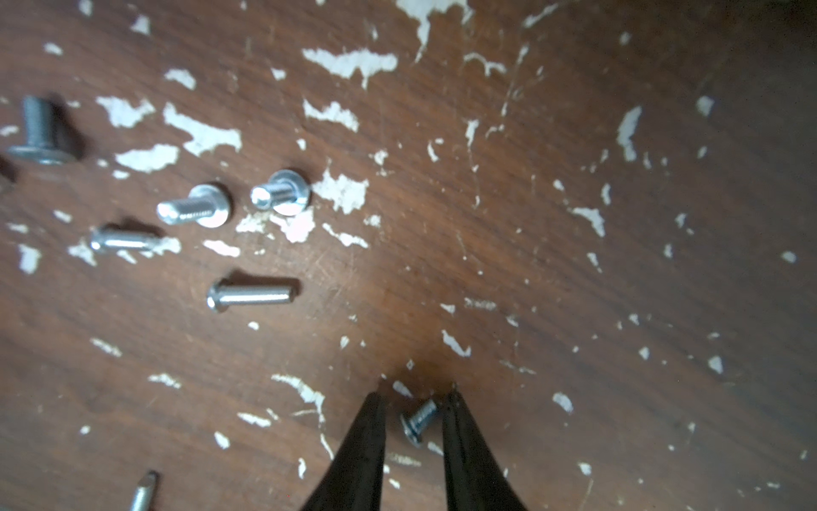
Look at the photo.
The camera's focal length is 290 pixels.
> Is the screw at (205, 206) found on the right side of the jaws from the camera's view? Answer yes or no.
no
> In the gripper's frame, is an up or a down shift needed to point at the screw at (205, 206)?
It's up.
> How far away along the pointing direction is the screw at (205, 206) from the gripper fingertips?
About 0.5 inches, forward only.
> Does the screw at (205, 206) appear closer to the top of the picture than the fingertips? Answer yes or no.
Yes.
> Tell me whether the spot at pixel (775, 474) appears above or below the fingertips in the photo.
In the photo, the spot at pixel (775, 474) is below the fingertips.
